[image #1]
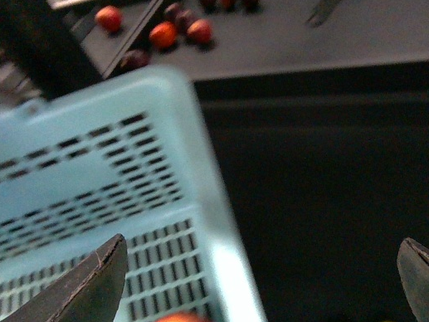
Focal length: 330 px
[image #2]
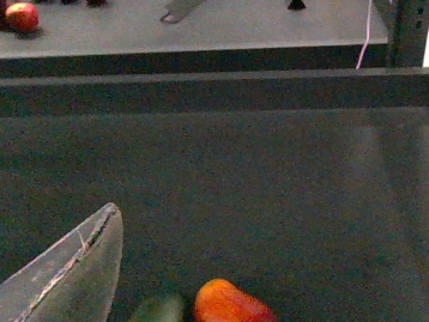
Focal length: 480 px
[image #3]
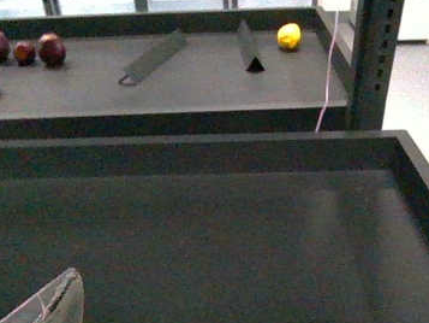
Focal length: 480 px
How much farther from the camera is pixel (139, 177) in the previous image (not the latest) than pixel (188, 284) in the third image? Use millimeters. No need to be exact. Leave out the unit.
109
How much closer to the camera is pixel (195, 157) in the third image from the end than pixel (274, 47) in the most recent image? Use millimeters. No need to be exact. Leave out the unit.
1189
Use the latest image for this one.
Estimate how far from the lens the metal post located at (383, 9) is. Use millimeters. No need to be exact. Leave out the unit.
743
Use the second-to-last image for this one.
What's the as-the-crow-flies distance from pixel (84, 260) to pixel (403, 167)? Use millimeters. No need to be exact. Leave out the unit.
696
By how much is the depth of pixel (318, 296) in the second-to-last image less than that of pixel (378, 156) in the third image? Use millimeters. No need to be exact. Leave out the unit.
299
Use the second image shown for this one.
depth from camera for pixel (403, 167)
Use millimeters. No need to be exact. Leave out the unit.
709
